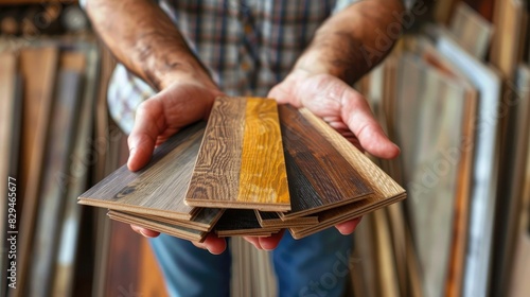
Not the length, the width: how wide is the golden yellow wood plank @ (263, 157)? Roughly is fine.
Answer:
The true width of the golden yellow wood plank @ (263, 157) is 0.04 metres.
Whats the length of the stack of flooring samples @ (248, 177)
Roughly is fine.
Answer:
At full length, the stack of flooring samples @ (248, 177) measures close to 0.26 metres.
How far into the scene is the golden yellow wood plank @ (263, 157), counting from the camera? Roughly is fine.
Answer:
The golden yellow wood plank @ (263, 157) appears at a camera distance of 0.76 metres.
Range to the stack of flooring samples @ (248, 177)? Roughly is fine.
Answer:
The photo places the stack of flooring samples @ (248, 177) at a depth of 0.72 metres.
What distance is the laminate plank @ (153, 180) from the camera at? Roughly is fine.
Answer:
Relative to the camera, the laminate plank @ (153, 180) sits at a depth of 0.74 metres.
